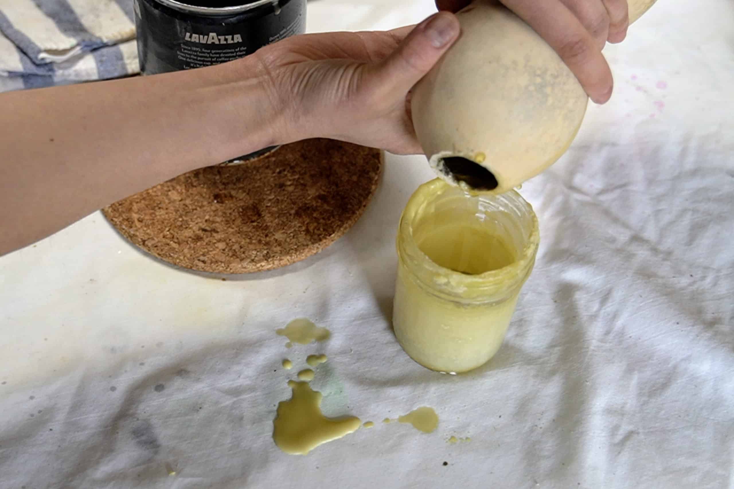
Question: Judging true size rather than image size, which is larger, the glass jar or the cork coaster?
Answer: The cork coaster

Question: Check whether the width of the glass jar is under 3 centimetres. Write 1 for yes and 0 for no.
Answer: 0

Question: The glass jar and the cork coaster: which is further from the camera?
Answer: The cork coaster

